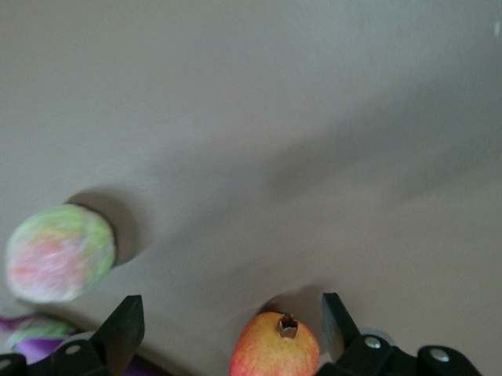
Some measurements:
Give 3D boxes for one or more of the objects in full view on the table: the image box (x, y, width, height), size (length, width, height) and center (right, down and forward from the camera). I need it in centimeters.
1. pink green fuzzy ball: [5, 204, 110, 98]; [7.0, 5.7, 6.6]; [-14.8, 4.8, 24.7] cm

